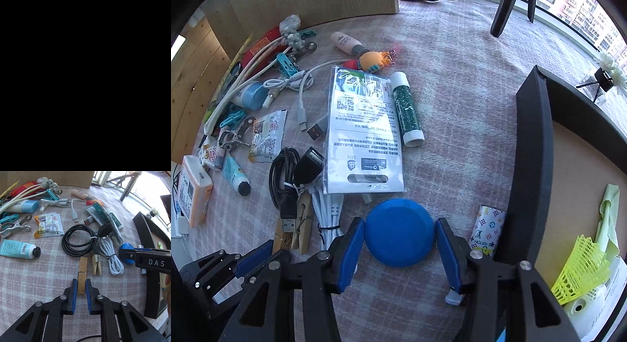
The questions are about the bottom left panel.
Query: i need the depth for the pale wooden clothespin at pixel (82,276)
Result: From the viewpoint of this photo, the pale wooden clothespin at pixel (82,276) is 11.8 centimetres away.
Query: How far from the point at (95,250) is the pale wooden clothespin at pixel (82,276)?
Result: Measured point to point, the pale wooden clothespin at pixel (82,276) and the point at (95,250) are 4.4 centimetres apart.
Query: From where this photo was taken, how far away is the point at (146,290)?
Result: The depth of the point at (146,290) is 15.6 centimetres.
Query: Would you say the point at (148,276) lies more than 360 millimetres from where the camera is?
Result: no
